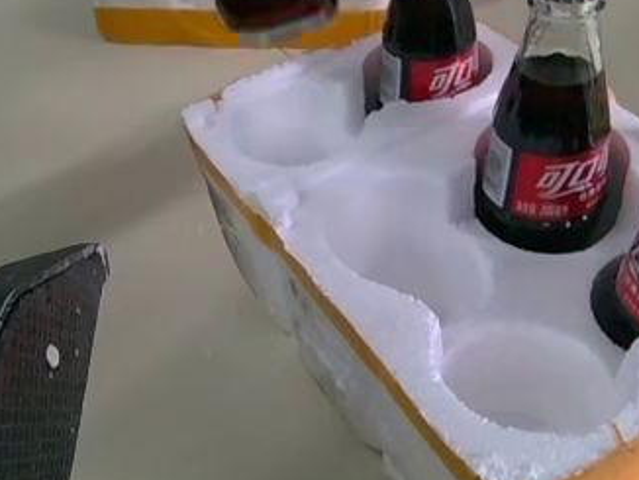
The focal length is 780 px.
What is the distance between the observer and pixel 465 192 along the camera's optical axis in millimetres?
346

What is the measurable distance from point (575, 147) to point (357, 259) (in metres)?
0.097

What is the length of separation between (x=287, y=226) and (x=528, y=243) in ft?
0.336

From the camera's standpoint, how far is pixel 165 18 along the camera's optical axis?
614 mm

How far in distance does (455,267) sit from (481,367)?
0.161 ft

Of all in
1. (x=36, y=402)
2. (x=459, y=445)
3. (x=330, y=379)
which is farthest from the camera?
(x=330, y=379)

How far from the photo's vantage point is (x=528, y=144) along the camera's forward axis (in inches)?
12.32

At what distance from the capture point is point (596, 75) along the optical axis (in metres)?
0.304

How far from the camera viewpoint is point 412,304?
0.285 m

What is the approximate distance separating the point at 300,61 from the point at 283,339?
0.145m

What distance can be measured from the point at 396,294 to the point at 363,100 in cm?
14.5

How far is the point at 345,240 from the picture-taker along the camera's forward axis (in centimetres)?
32.8

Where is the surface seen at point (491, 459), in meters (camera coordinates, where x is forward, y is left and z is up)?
(0.237, -0.051, -0.066)

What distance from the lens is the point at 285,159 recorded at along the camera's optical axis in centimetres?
37.8

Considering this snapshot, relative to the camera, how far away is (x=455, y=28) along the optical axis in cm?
37.1

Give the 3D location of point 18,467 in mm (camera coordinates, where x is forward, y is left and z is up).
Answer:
(71, 28, -21)

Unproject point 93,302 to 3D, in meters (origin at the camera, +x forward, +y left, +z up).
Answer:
(0.094, 0.028, -0.008)

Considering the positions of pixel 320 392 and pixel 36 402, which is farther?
pixel 320 392

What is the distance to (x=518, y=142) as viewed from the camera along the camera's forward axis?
31.5 cm

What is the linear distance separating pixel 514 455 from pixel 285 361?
16.9 cm

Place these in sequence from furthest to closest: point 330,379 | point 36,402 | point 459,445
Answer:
point 330,379, point 459,445, point 36,402

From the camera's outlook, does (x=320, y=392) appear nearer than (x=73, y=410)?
No
